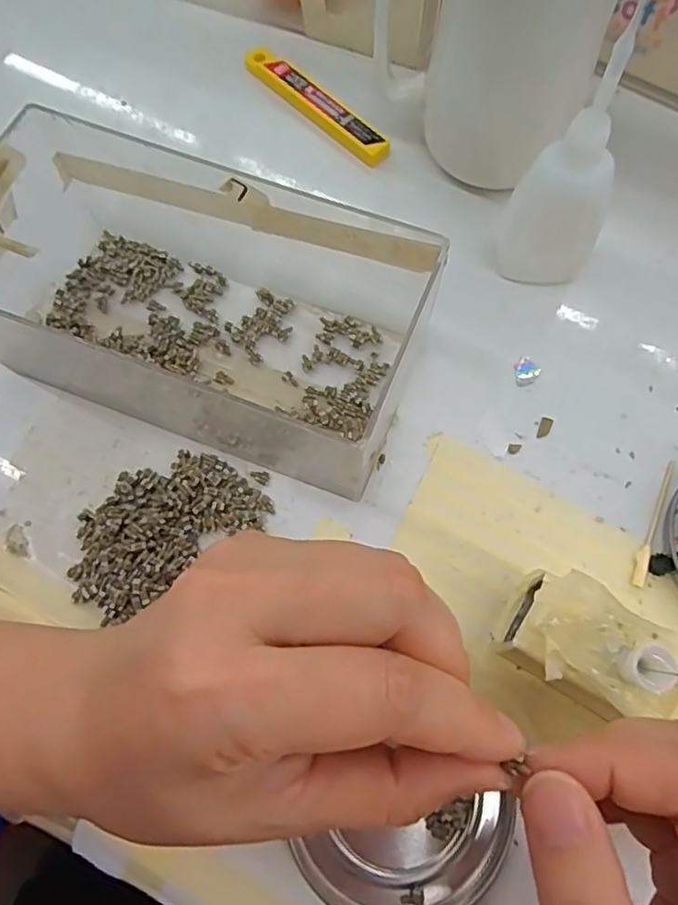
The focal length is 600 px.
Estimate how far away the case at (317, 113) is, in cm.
33.1
